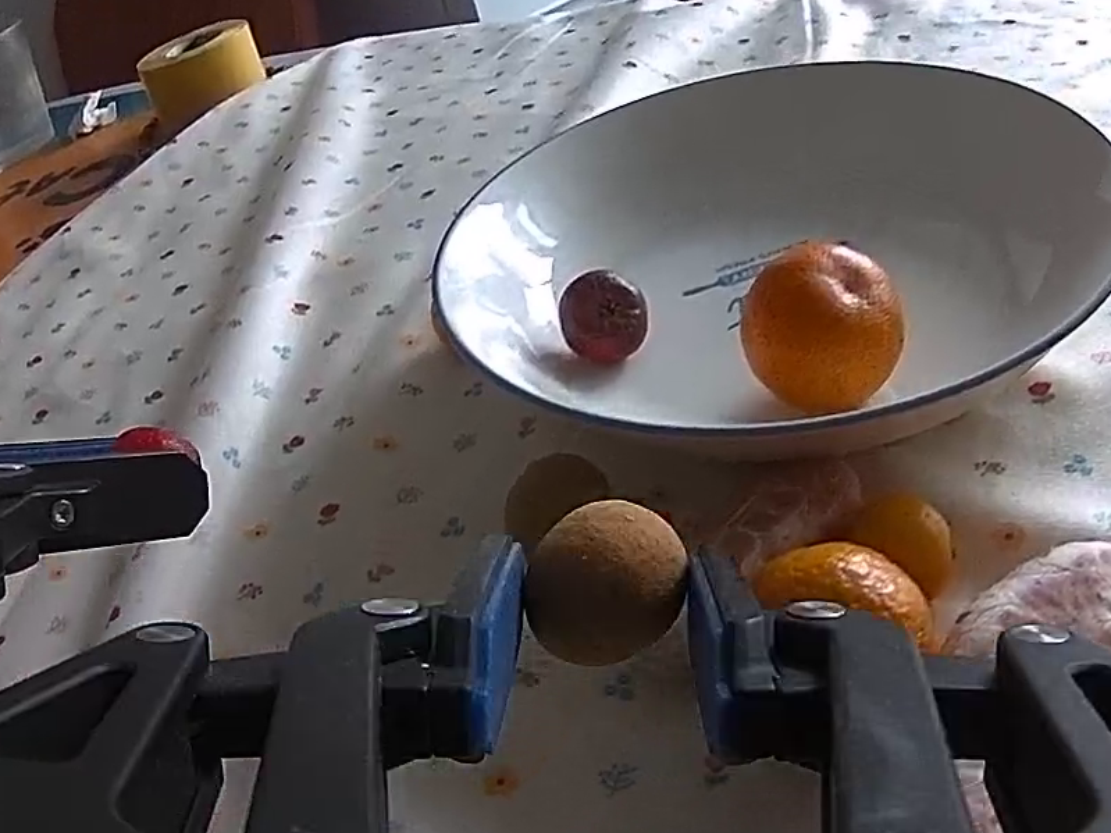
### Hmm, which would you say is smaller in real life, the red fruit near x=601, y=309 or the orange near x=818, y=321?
The red fruit.

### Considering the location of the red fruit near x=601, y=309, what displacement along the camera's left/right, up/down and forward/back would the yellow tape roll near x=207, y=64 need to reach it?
Right by 25.4 cm; down by 15.8 cm; back by 31.8 cm.

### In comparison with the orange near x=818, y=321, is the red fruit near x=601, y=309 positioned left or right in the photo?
Left.

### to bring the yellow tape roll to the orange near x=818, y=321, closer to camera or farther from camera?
Closer.

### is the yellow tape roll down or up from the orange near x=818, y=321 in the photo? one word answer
Up.

